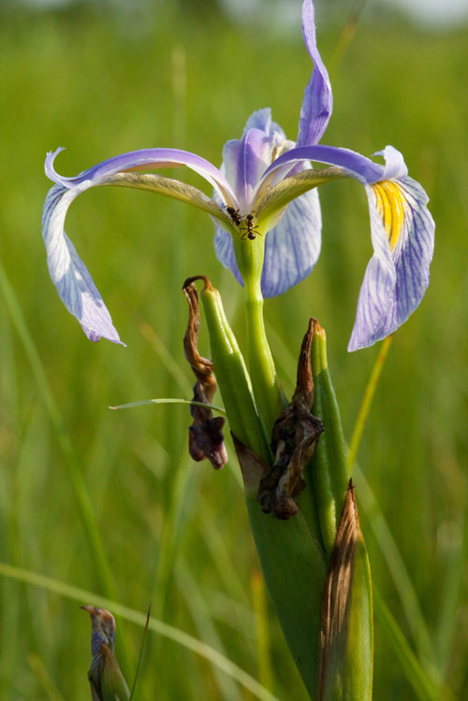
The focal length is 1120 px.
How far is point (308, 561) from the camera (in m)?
0.236
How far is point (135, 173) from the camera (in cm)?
24.6
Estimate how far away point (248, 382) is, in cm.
24.2
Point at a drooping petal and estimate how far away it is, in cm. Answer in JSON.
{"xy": [387, 233], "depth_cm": 23.9}
